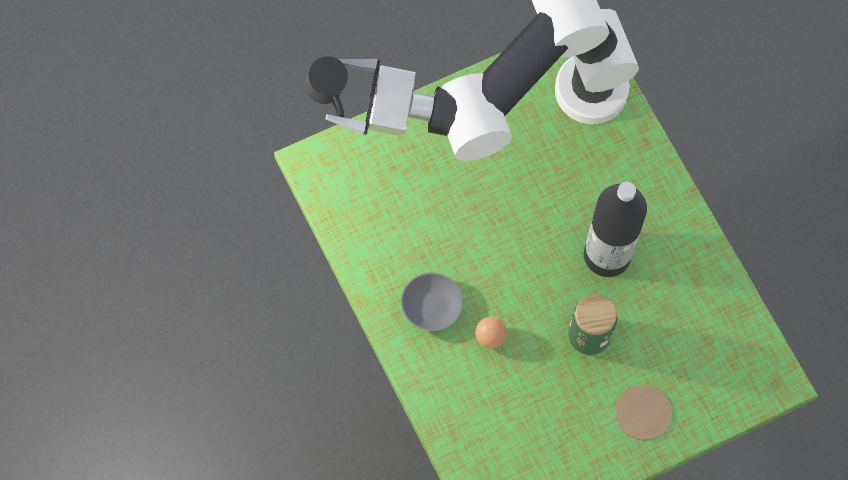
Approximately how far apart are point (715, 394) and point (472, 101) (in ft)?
2.324

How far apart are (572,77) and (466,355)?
566 mm

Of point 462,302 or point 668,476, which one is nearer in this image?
point 462,302

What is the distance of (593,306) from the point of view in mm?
4031

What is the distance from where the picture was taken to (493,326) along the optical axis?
160.53 inches

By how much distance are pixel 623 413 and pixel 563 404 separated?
0.108 metres

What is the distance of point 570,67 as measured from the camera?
14.077 feet

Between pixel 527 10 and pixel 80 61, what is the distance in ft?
3.460

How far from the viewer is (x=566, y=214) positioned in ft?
13.849

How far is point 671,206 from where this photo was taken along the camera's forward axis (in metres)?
4.234

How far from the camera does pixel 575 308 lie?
4048 mm

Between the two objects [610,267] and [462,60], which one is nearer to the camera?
[610,267]

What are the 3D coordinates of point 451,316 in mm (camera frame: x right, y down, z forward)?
(50, 138, 4130)

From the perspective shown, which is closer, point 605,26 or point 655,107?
point 605,26

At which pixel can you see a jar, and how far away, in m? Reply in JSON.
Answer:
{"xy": [592, 324], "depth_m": 4.018}

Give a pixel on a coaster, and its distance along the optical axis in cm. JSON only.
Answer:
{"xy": [643, 412], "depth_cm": 408.4}

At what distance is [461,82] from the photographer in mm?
3899

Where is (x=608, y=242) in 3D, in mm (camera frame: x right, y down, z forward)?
(324, 4, 4025)

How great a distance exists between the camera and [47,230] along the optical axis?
203.92 inches
